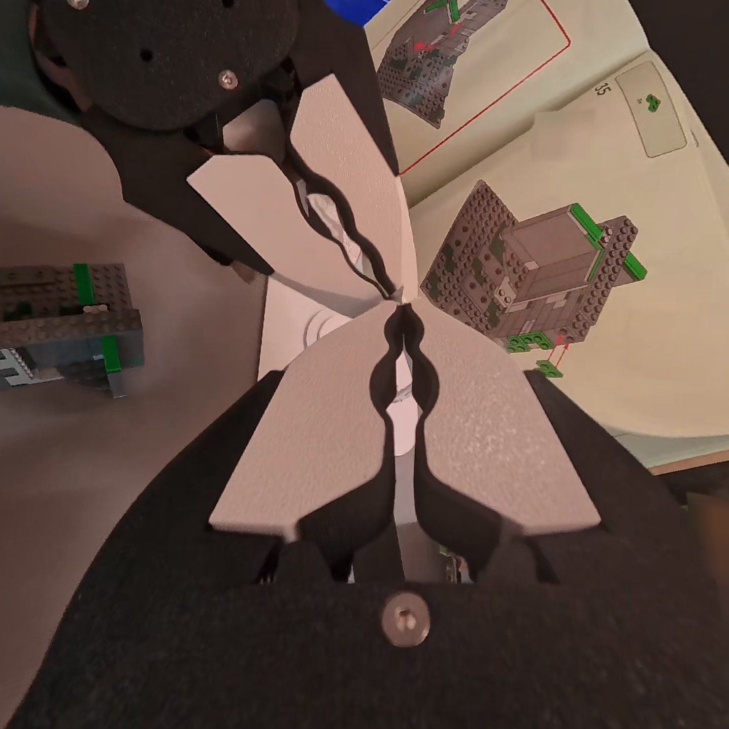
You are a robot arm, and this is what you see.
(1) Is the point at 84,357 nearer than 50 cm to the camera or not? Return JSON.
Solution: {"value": true}
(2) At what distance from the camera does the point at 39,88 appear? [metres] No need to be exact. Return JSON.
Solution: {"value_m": 0.17}
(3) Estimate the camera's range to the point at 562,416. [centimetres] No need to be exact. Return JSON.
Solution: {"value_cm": 8}
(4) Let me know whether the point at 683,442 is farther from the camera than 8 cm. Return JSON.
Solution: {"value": true}
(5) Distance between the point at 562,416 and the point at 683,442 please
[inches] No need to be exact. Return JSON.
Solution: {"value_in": 6}
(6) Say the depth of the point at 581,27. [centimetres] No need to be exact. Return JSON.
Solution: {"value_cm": 19}
